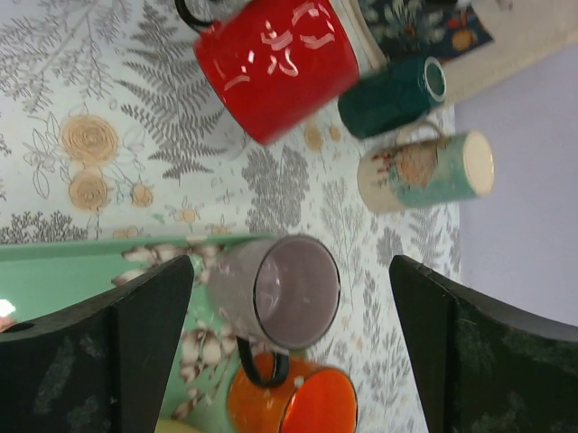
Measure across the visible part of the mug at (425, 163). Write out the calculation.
Real size ≈ 15.6 cm
Edge pixels: (357, 175), (491, 152)
Size in pixels = sqrt((491 - 357)^2 + (175 - 152)^2) = 136 px
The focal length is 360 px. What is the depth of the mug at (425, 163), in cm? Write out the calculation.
Distance from the camera = focal length * real size / size in pixels = 360 * 15.6 / 136 = 41.3 cm
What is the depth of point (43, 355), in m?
0.063
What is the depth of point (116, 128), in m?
0.287
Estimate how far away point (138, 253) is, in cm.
28.7
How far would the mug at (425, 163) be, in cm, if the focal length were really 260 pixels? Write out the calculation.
Distance from the camera = focal length * real size / size in pixels = 260 * 15.6 / 136 = 29.8 cm
